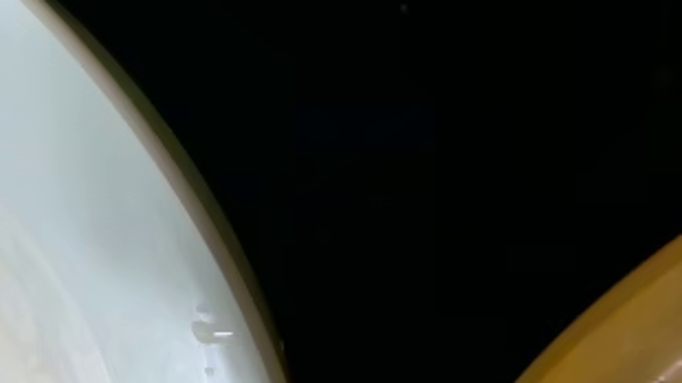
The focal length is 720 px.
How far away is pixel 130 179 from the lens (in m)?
0.10

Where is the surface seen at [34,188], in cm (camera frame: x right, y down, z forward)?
(-4.8, -0.1, 10.8)

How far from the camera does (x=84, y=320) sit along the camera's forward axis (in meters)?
0.11

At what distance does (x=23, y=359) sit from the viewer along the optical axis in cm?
11.9

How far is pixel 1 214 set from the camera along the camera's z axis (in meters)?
0.11

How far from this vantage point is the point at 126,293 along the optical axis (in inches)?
4.35

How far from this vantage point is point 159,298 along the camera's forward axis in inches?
4.32

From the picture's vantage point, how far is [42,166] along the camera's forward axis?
0.350ft

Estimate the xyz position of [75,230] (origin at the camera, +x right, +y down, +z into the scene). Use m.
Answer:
(-0.042, 0.006, 0.109)

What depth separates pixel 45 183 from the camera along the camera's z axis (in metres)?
0.11

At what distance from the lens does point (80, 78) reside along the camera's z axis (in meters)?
0.10

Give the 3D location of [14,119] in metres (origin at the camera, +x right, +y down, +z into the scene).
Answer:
(-0.050, -0.011, 0.105)
